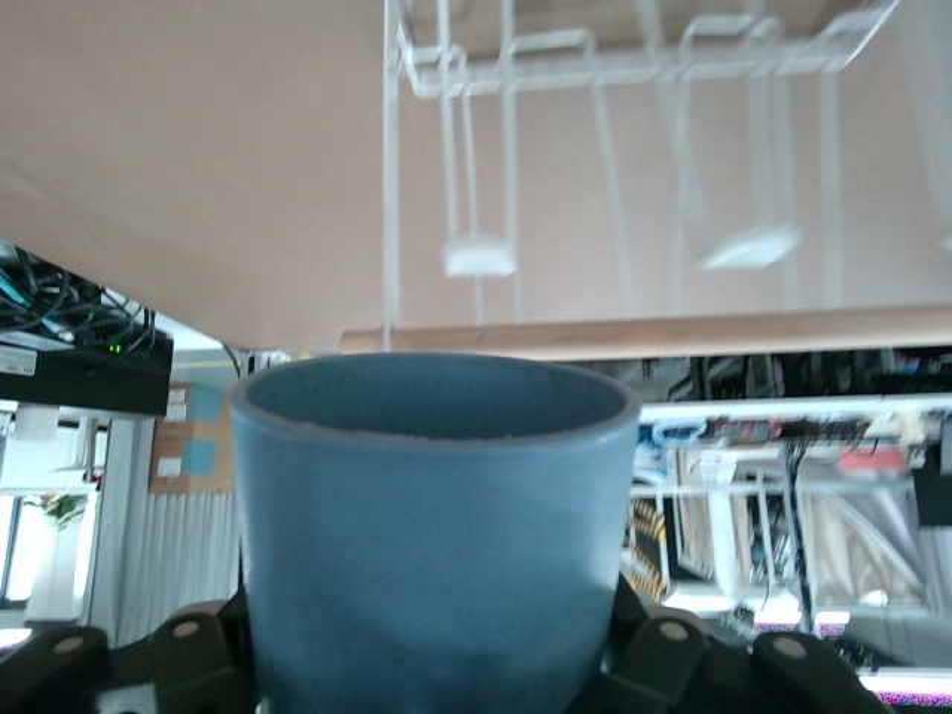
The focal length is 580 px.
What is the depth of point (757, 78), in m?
0.328
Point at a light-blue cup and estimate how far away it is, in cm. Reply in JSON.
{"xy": [435, 499], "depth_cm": 8.4}
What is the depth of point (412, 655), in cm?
8.9
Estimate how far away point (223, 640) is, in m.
0.106
